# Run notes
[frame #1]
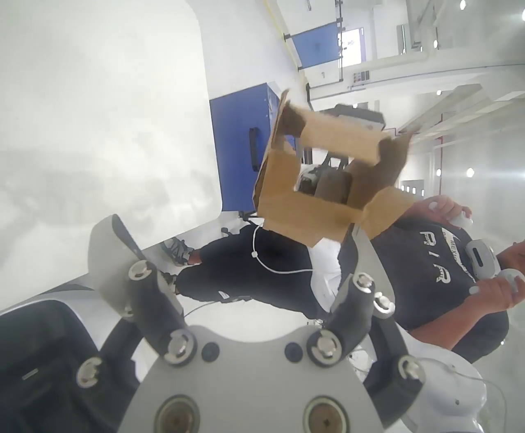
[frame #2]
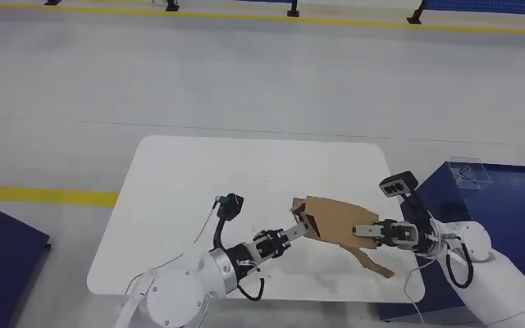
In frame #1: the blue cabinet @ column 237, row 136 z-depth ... 66 cm
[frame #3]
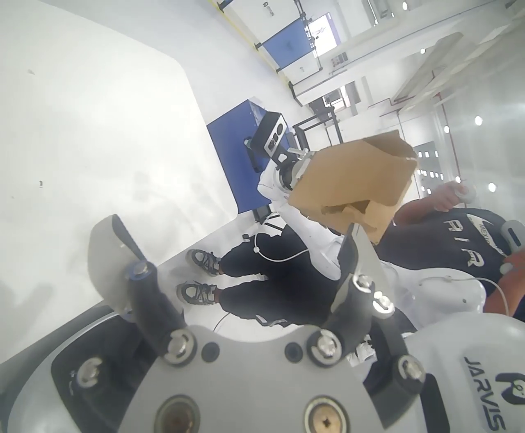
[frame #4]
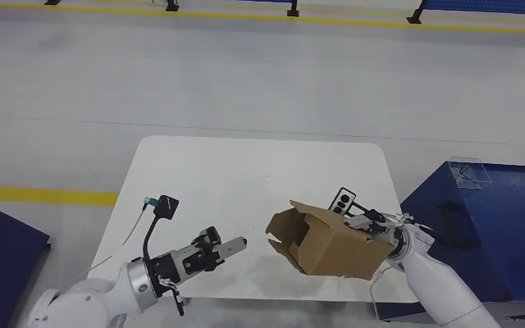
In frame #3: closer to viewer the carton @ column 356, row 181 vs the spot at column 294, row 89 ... The carton @ column 356, row 181
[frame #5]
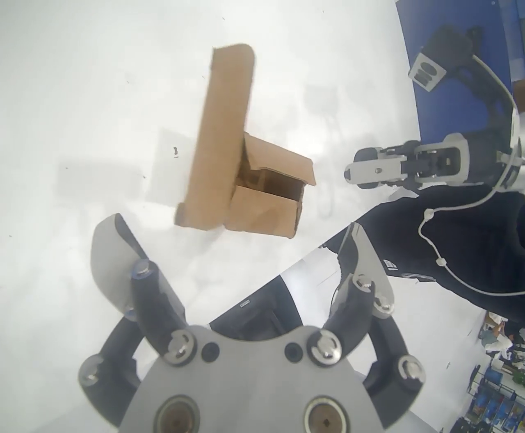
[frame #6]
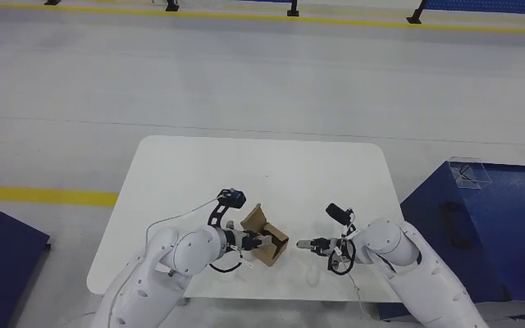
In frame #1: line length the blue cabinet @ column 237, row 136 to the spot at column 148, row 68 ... 32 cm
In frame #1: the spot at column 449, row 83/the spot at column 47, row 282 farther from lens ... The spot at column 449, row 83
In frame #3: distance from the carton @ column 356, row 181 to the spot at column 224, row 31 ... 403 cm
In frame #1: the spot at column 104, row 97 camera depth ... 31 cm
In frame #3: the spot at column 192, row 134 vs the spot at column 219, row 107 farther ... The spot at column 219, row 107
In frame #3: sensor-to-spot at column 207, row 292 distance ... 129 cm
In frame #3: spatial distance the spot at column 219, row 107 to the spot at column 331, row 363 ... 257 cm
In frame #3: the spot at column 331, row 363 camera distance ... 5 cm
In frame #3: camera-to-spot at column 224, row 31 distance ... 293 cm
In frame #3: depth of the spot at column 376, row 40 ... 437 cm
